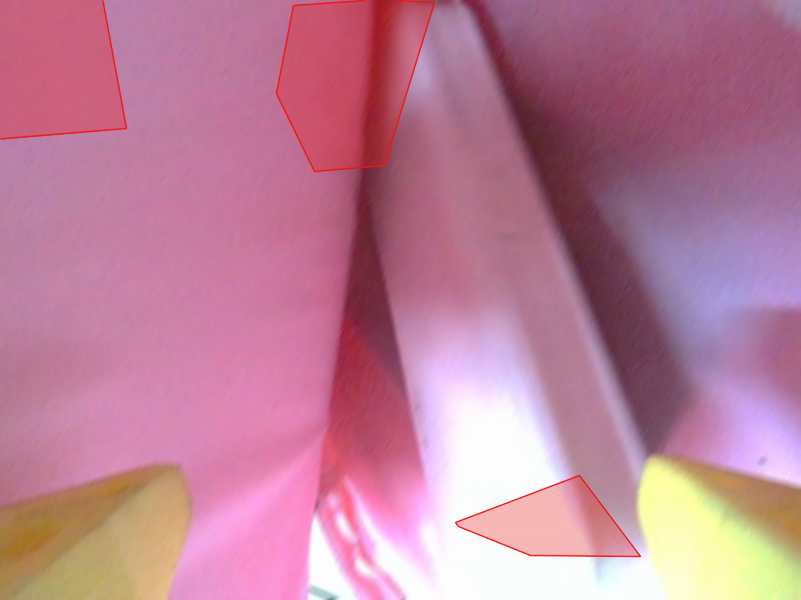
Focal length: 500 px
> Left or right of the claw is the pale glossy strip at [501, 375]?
Right.
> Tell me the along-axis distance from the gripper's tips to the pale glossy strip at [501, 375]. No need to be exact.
23 millimeters.
